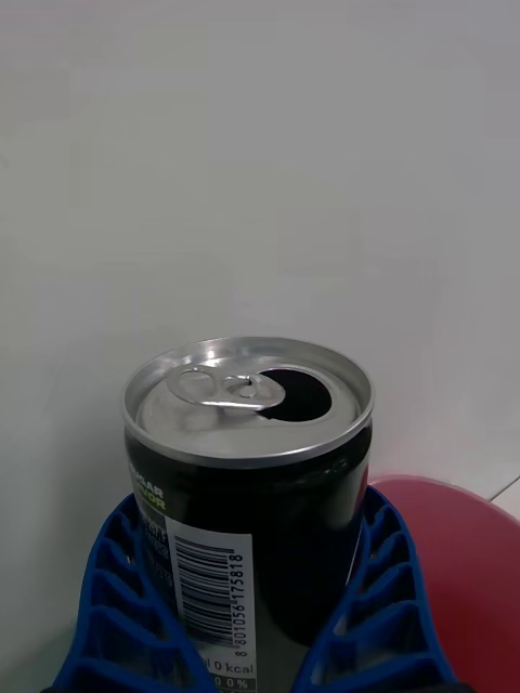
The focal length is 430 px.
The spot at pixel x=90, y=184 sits five inches from the camera.
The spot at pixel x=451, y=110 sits eight inches from the camera.
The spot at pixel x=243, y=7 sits five inches from the camera.
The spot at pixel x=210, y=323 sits six inches from the camera.
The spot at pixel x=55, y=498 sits six inches from the camera.
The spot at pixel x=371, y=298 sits eight inches from the camera.
